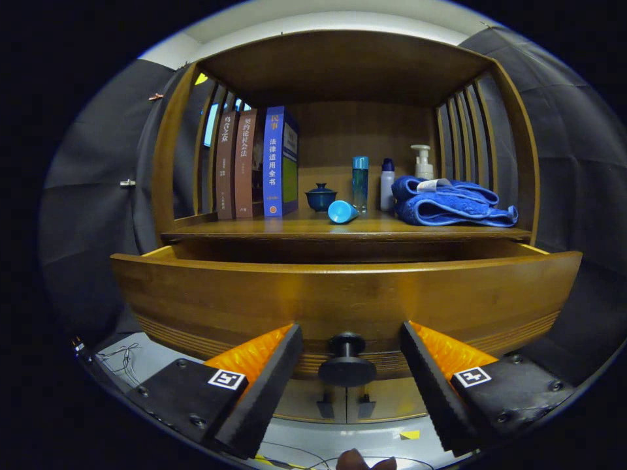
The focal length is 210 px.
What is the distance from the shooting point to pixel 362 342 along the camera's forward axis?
0.439 ft

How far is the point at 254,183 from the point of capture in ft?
1.354

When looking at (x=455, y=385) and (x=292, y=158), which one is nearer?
(x=455, y=385)

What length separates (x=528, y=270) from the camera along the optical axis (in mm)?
109

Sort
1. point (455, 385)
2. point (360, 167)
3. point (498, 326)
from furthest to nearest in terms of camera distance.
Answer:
point (360, 167) > point (498, 326) > point (455, 385)

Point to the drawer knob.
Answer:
[346,360]

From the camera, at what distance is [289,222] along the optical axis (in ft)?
1.036

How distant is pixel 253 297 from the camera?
14.3 centimetres

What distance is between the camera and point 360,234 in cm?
21.7

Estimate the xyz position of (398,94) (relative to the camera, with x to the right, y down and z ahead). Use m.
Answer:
(0.199, -0.431, 0.414)

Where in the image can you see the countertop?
(293, 228)

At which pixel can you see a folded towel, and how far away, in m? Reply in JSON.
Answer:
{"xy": [450, 203], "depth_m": 0.235}

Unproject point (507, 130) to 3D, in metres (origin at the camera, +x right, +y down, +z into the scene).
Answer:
(0.802, -0.557, 0.521)

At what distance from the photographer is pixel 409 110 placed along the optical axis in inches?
18.47

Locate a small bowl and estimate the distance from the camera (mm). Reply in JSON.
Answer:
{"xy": [320, 196], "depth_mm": 443}

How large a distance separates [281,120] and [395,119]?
32.5 cm

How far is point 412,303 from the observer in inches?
5.05

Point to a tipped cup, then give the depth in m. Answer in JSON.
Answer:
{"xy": [341, 211], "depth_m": 0.289}

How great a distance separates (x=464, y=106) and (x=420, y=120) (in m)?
0.160

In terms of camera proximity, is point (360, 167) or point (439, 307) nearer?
point (439, 307)

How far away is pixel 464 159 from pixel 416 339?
17.68 inches
